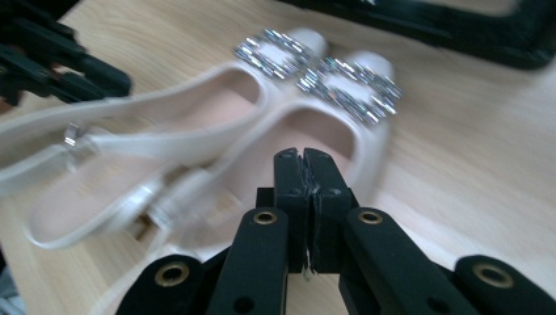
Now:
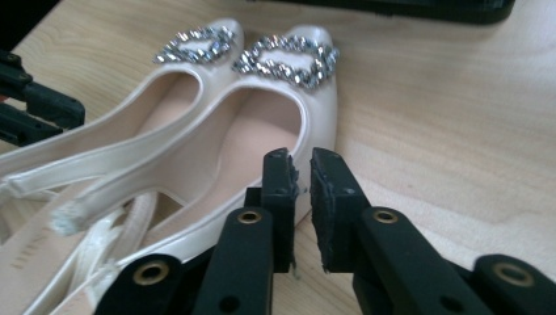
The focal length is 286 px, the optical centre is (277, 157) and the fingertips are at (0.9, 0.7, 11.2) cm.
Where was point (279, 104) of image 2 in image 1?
[336, 128]
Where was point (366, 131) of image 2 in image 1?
[405, 157]
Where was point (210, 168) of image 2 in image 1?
[260, 173]
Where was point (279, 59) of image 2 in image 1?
[344, 87]
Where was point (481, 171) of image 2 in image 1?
[506, 208]
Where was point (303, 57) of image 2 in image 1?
[367, 89]
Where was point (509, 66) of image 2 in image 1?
[549, 116]
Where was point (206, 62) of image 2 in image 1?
[273, 71]
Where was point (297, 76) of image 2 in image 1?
[358, 108]
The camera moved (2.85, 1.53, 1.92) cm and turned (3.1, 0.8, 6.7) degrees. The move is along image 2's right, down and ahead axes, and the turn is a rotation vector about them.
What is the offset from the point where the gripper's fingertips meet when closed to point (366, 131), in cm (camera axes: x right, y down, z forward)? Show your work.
Same point in image 1: (405, 157)
Lens distortion: small
Without the rotation = (405, 157) rotated by (-3.1, -0.8, -6.7) degrees = (400, 158)
Disparity in x = 400 − 366 = 34 px
Pixels from centre = 400 − 277 = 123 px
Depth = (focal length × move right − pixels from centre × move ahead) ÷ disparity = (286 × 2.85 − 123 × 1.92) ÷ 34 = (815.1 − 236.16) ÷ 34 = 578.94 ÷ 34 = 17.0 cm
Right of the camera = (x − centre x) × depth ÷ focal length = (366 − 277) × 17.0 ÷ 286 = 5.3 cm
Down from the camera = (y − centre y) × depth ÷ focal length = (131 − 157) × 17.0 ÷ 286 = -1.5 cm
From the fingertips = (right, down, depth) − fingertips = (5.3, -1.5, 17.0) − (0.9, 0.7, 11.2) = (4.4, -2.2, 5.8) cm
Would the fingertips close on that exact spot? no
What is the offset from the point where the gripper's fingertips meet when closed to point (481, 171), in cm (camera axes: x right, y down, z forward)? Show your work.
Same point in image 1: (506, 208)
Lens distortion: small
Without the rotation = (506, 208) rotated by (-3.1, -0.8, -6.7) degrees = (507, 197)
Disparity in x = 507 − 481 = 26 px
Pixels from centre = 507 − 277 = 230 px
Depth = (focal length × move right − pixels from centre × move ahead) ÷ disparity = (286 × 2.85 − 230 × 1.92) ÷ 26 = (815.1 − 441.6) ÷ 26 = 373.5 ÷ 26 = 14.4 cm
Right of the camera = (x − centre x) × depth ÷ focal length = (481 − 277) × 14.4 ÷ 286 = 10.3 cm
Down from the camera = (y − centre y) × depth ÷ focal length = (171 − 157) × 14.4 ÷ 286 = 0.7 cm
From the fingertips = (right, down, depth) − fingertips = (10.3, 0.7, 14.4) − (0.9, 0.7, 11.2) = (9.4, 0.0, 3.2) cm
Would the fingertips close on that exact spot? no
